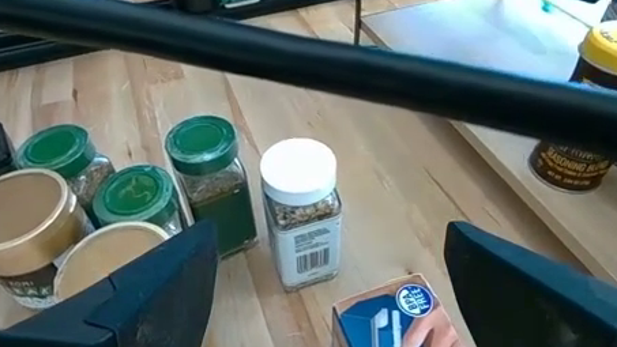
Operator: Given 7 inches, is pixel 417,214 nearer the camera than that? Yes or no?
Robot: No.
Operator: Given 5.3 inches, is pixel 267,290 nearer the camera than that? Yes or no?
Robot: No.
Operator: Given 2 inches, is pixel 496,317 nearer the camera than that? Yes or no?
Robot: No.
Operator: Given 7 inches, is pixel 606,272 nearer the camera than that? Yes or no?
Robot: No.
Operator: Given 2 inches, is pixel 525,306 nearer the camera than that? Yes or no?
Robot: No.
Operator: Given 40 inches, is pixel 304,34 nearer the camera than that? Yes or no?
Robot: Yes.
